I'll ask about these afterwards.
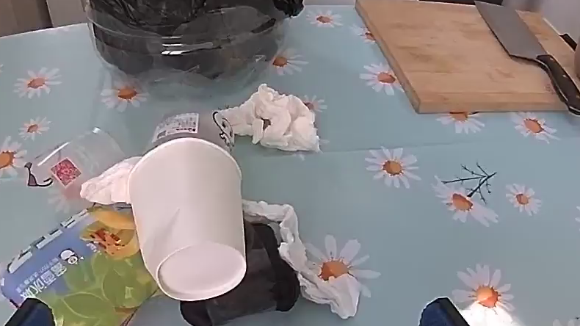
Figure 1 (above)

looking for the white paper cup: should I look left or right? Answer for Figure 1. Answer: left
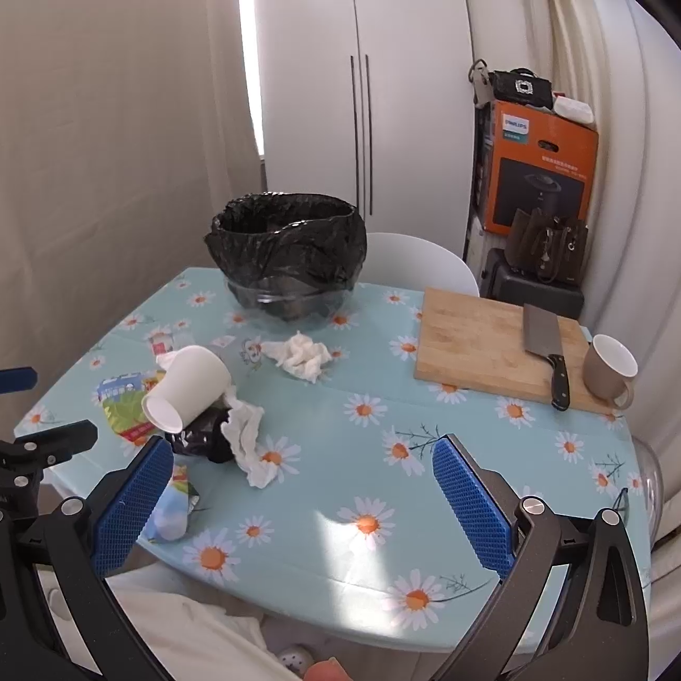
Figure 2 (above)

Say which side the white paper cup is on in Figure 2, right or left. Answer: left
